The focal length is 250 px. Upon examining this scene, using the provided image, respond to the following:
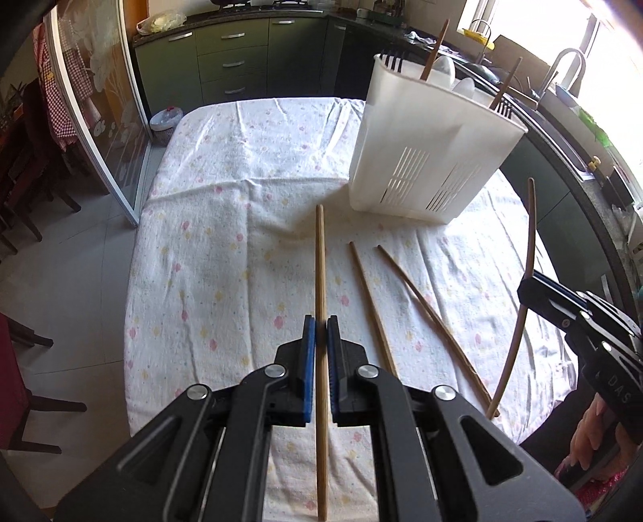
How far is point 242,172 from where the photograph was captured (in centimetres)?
27.1

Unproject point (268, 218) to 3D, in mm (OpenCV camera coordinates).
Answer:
(-52, -45, 246)

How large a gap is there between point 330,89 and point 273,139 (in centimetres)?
153.9

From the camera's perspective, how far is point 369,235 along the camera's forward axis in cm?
24.8

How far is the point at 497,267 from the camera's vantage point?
0.840 ft

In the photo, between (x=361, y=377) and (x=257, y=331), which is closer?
(x=361, y=377)

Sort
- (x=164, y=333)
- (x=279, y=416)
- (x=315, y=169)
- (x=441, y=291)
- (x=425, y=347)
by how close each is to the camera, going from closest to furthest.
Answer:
1. (x=279, y=416)
2. (x=164, y=333)
3. (x=425, y=347)
4. (x=441, y=291)
5. (x=315, y=169)

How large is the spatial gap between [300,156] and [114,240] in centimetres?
123.1

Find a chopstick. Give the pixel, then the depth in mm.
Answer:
(320, 281), 135 mm

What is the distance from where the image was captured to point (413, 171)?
0.203m

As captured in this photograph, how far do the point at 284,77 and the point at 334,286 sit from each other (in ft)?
6.011

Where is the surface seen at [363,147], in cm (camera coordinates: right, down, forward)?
(3.8, -9.9, 19.5)

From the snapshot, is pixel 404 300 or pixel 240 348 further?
pixel 404 300

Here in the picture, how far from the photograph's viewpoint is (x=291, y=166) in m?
0.283

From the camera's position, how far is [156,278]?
0.658 feet

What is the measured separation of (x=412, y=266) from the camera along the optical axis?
0.239m

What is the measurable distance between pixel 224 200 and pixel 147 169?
144.6 cm

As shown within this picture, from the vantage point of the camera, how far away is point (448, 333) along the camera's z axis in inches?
8.06
